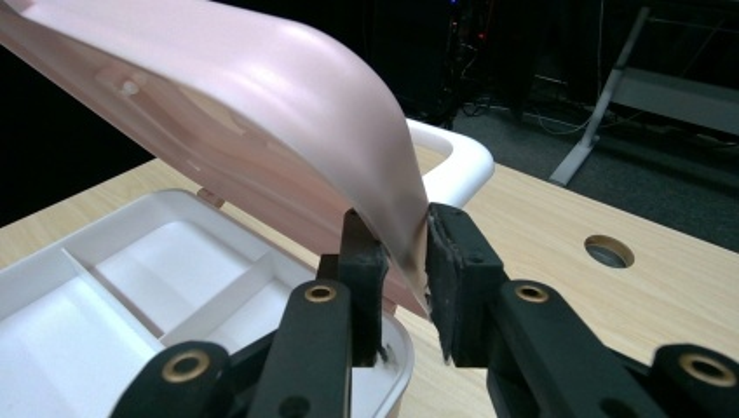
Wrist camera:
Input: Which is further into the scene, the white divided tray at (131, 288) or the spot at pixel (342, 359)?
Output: Of the white divided tray at (131, 288) and the spot at pixel (342, 359), the more remote from the camera is the white divided tray at (131, 288).
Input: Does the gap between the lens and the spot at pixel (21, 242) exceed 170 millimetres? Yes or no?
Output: Yes.
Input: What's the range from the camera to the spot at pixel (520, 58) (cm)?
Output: The z-distance from the camera to the spot at pixel (520, 58) is 182.7 centimetres.
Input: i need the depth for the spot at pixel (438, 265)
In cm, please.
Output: From the lens, the spot at pixel (438, 265) is about 8.4 centimetres away.
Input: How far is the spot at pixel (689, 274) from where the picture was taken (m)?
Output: The camera is separated from the spot at pixel (689, 274) by 0.385 metres.
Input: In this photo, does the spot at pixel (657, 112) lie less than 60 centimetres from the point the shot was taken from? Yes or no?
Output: No.
